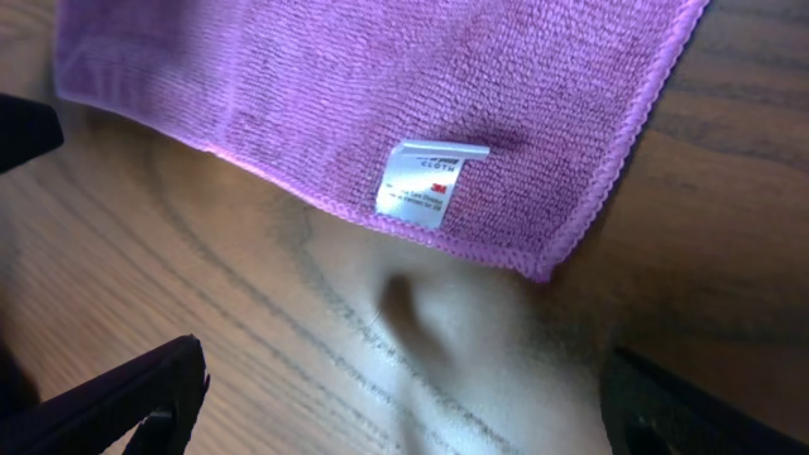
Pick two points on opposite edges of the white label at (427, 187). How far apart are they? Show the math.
True size ~ 2.3 cm
Endpoints: (416, 224), (442, 142)
Size in the image = sqrt((442 - 416)**2 + (224 - 142)**2) = 86 px
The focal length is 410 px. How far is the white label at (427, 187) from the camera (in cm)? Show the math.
Distance = focal length * true size / size in the image = 410 * 2.3 / 86 = 11.0 cm
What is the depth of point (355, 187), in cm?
11.8
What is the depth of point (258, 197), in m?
0.153
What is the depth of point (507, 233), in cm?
10.4
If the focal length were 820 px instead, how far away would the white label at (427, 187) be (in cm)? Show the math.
Distance = focal length * true size / size in the image = 820 * 2.3 / 86 = 21.9 cm
